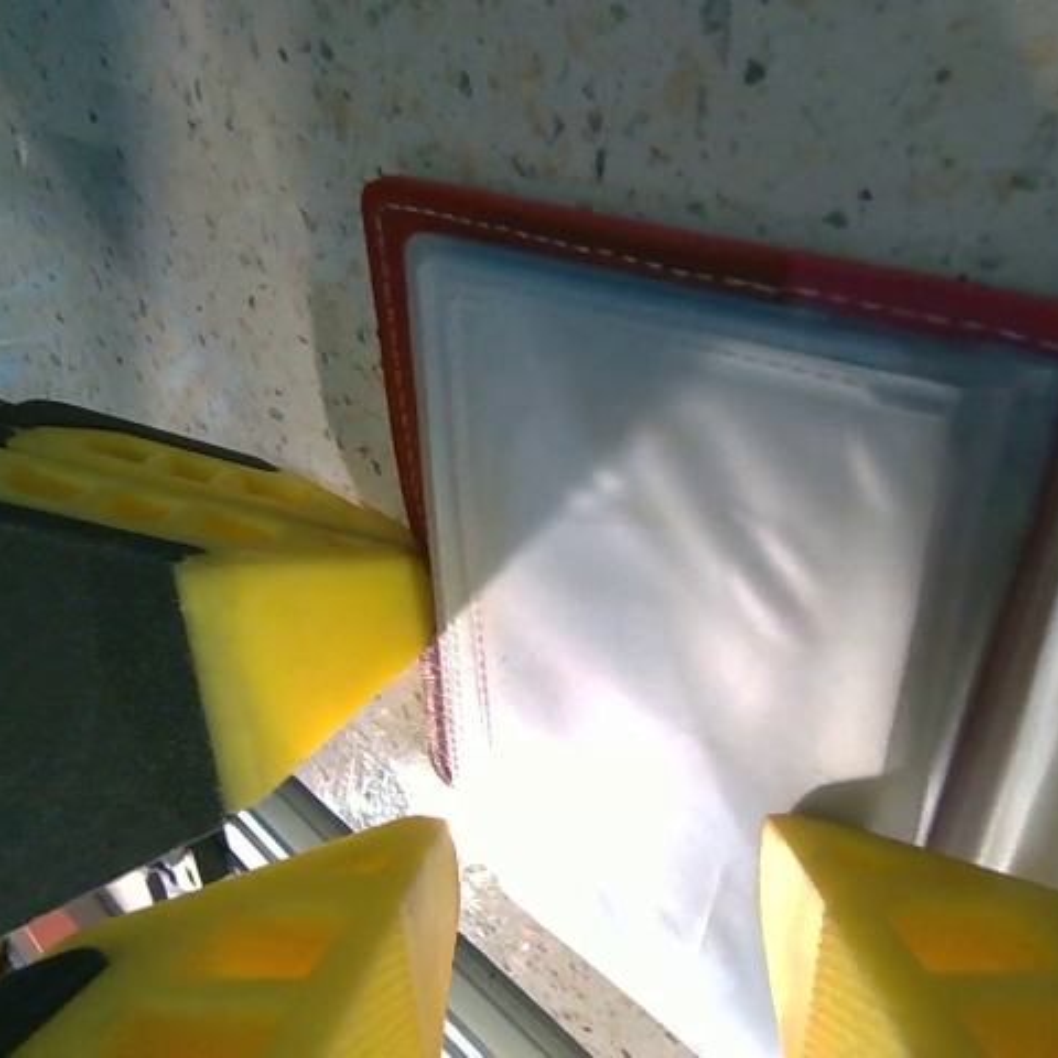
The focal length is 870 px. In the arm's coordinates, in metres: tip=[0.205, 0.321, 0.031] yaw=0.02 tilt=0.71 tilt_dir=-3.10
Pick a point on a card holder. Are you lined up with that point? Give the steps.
Card holder: pixel (594, 232)
Where the gripper would land, going straight down: (692, 782)
Gap right in the image ~ -0.018 m
Gap up in the image ~ 0.061 m
Image right, in the arm's axes = (cos(yaw), sin(yaw)) = (cos(0.02), sin(0.02)) = (1.000, 0.020)
Image up, in the arm's axes = (-sin(yaw), cos(yaw)) = (-0.020, 1.000)
Move = gap right * image right + gap up * image up = -0.018 * (1.000, 0.020) + 0.061 * (-0.020, 1.000) = (-0.019, 0.061) m
Goal = tip + move = (0.205, 0.321) + (-0.019, 0.061) = (0.186, 0.382) m
Length of the move = sqrt((-0.019)**2 + 0.061**2) = 0.064 m
Lined up (within 0.02 m)? 0.064 >= 0.02, so no
